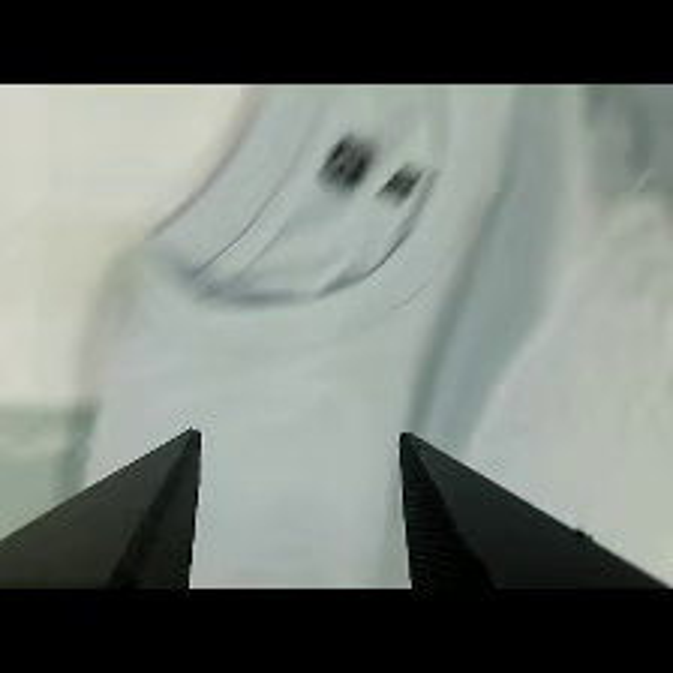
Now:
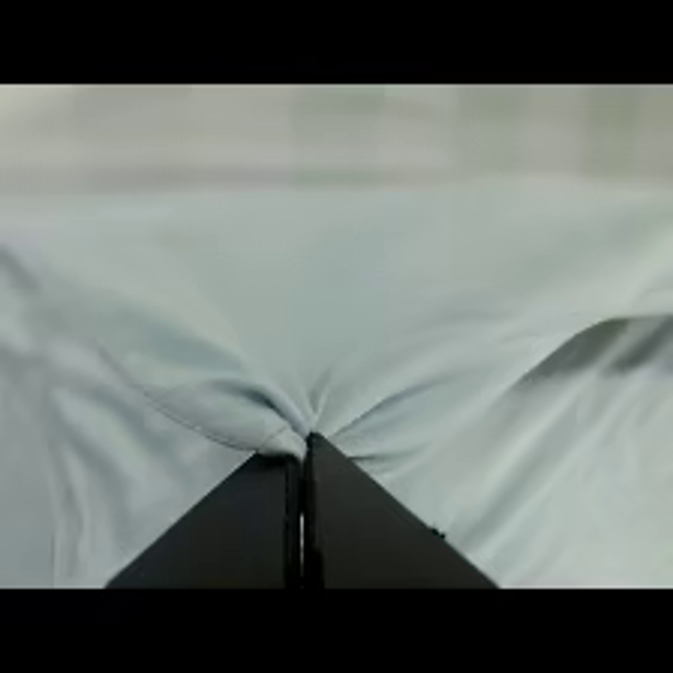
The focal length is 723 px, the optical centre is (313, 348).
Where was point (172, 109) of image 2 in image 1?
out of view
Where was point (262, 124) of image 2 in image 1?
out of view
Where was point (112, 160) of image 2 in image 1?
out of view
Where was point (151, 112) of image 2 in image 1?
out of view
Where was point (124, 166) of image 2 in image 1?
out of view
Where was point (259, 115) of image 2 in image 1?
out of view
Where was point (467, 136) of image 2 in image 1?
out of view
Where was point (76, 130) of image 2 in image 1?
out of view
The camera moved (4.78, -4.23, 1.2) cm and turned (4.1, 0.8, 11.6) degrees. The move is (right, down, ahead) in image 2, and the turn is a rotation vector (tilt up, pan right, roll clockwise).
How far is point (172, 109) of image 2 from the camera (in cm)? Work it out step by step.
Same point in image 1: out of view, so can't triangulate
Estimated depth ≈ 24.1 cm
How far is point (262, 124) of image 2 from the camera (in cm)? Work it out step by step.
Same point in image 1: out of view, so can't triangulate
Estimated depth ≈ 25.7 cm
